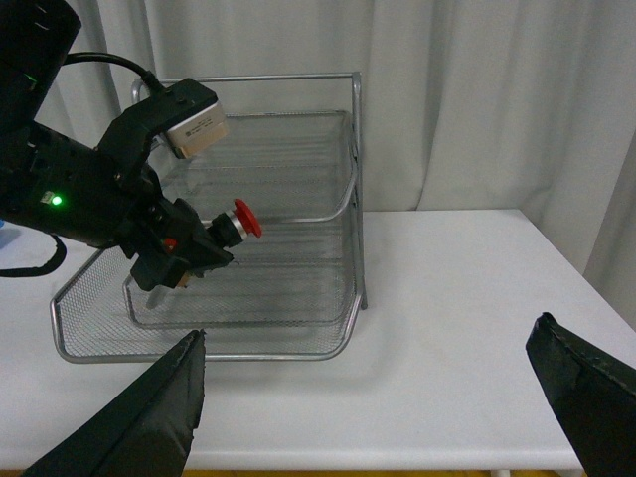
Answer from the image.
Please compare the spot at pixel (201,243) and the spot at pixel (374,103) and say which is nearer to the camera.
Answer:
The spot at pixel (201,243)
distance from the spot at pixel (374,103) to the spot at pixel (341,325)? In centimetres, please.
Answer:
44.2 cm
How long would a straight line from the spot at pixel (478,256) to the spot at pixel (201,243) be? In centimetres, please.
Answer:
45.4 cm
Which is the closer of the two, the spot at pixel (484,304) or the spot at pixel (478,256)?
Answer:
The spot at pixel (484,304)
In this picture, how far from the camera is the spot at pixel (492,252)? In centimetres, please.
Answer:
60.9 cm
How far does the spot at pixel (341,325) lie from the point of view of this shot? In centimetres, please.
Answer:
32.9 cm
Estimate the camera's range to the spot at pixel (444,123). In centimetres, please.
Answer:
64.3 cm
Q: distance between the spot at pixel (484,304) and the spot at pixel (444,123)? In centimetres, please.
Answer:
30.5 cm
